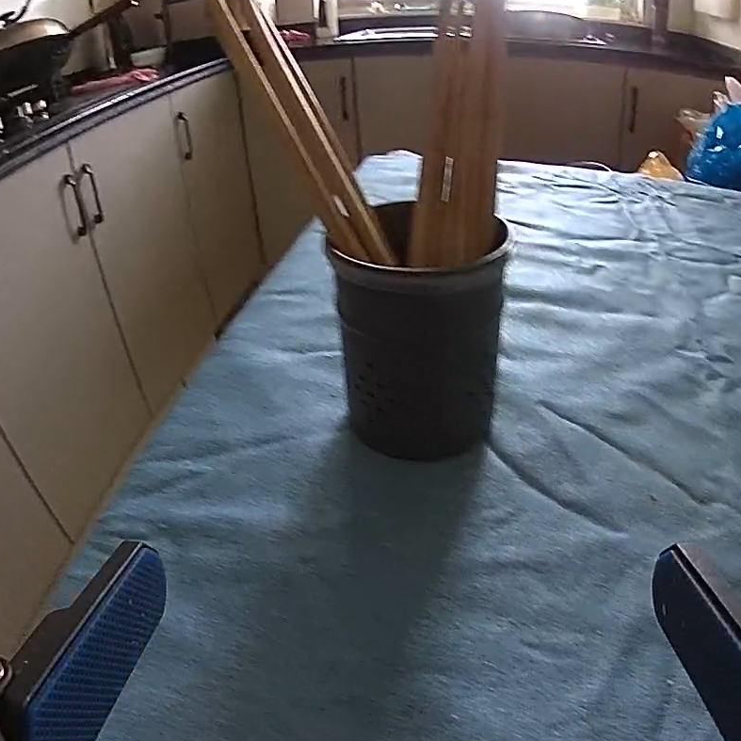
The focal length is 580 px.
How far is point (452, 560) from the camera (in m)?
0.227
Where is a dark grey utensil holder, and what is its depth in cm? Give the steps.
Position in the image: (419, 339)
Opposite edges: (342, 351), (500, 336)
Span in the image = sqrt((500 - 342)^2 + (351 - 336)^2) = 159 px
Physical span ≈ 6.9 cm
Distance = focal length * physical span / span in the image = 580 * 6.9 / 159 = 25.2 cm
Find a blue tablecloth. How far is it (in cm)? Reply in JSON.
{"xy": [605, 410], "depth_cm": 29.8}
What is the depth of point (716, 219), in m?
0.518
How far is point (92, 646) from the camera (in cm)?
7.6
